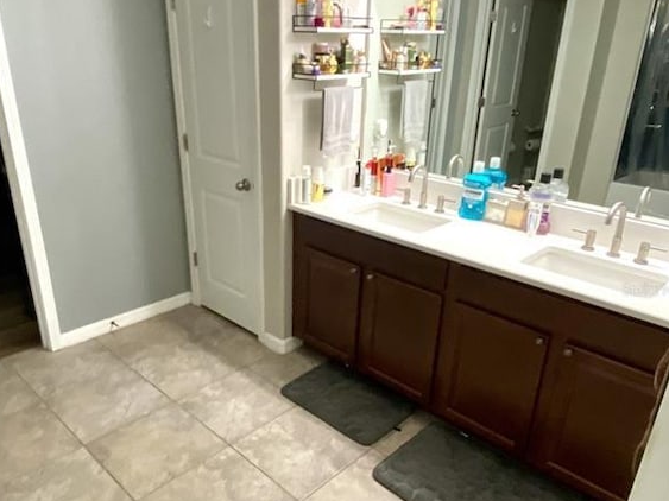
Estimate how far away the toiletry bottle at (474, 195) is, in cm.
257.6
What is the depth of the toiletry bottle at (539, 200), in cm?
239.1
